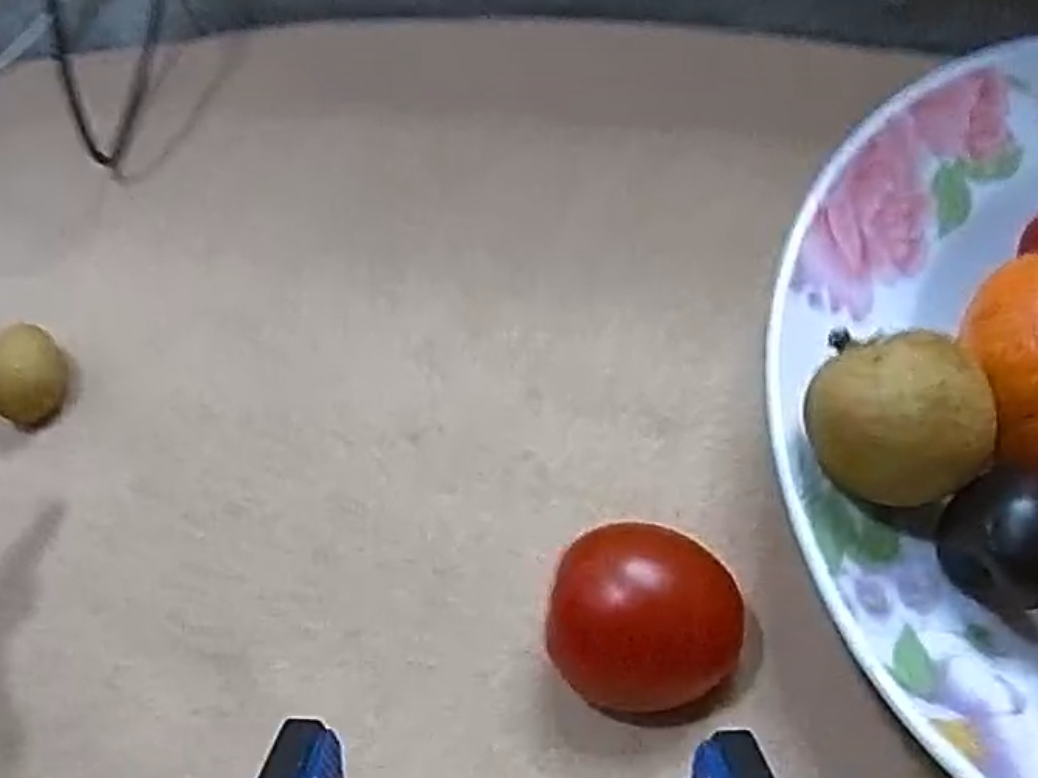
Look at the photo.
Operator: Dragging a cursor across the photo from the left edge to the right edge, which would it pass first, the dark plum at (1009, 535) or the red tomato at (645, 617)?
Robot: the red tomato
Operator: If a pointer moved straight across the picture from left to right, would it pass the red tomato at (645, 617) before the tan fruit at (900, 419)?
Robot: yes
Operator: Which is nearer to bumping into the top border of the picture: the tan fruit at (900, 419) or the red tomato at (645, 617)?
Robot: the tan fruit
